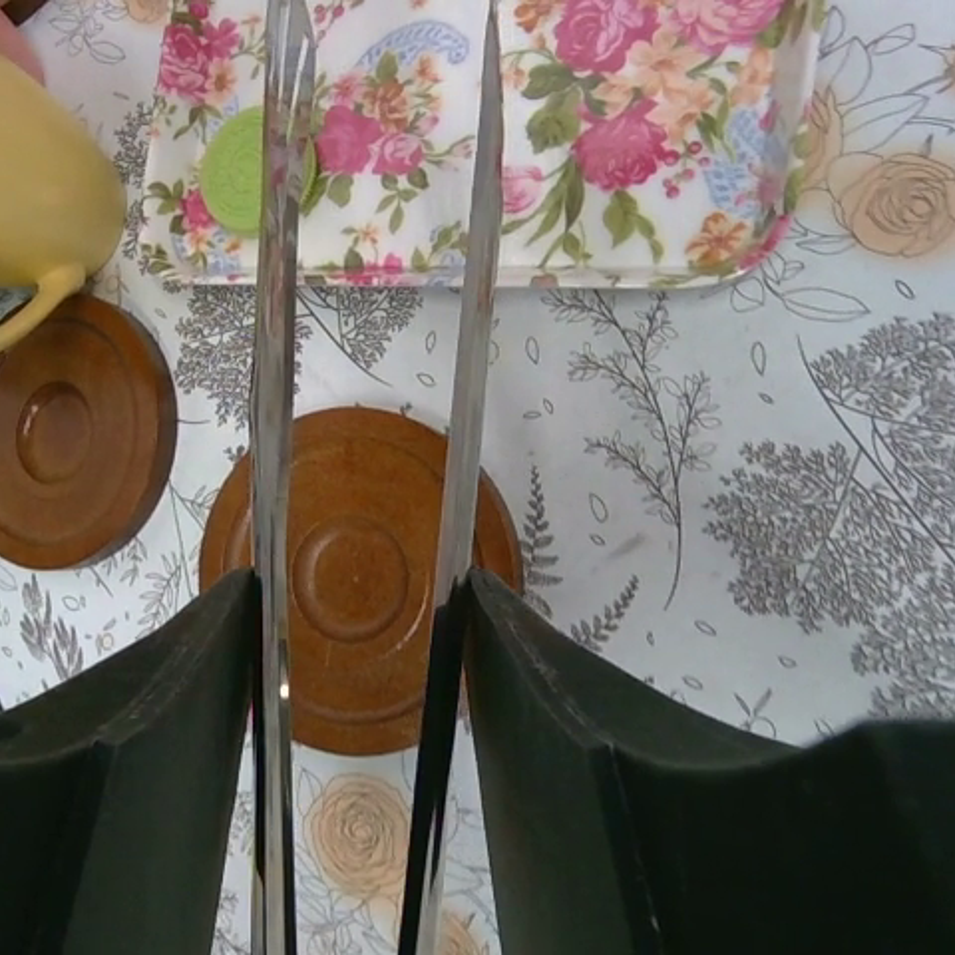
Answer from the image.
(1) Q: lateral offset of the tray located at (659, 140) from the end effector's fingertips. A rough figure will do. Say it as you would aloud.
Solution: eight centimetres right
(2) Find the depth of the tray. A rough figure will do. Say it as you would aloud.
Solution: twenty-two centimetres
